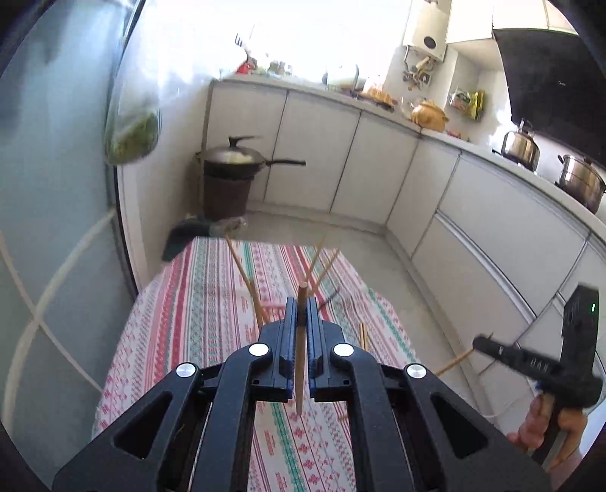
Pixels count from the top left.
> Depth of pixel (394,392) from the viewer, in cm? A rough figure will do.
It's about 6 centimeters away.
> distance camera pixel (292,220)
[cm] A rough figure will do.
That's 142 centimeters.
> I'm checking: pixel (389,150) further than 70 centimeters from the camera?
yep
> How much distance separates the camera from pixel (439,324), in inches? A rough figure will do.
Around 37 inches.
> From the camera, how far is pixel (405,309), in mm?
989 millimeters, roughly.
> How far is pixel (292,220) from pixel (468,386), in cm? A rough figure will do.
It's about 130 centimeters.
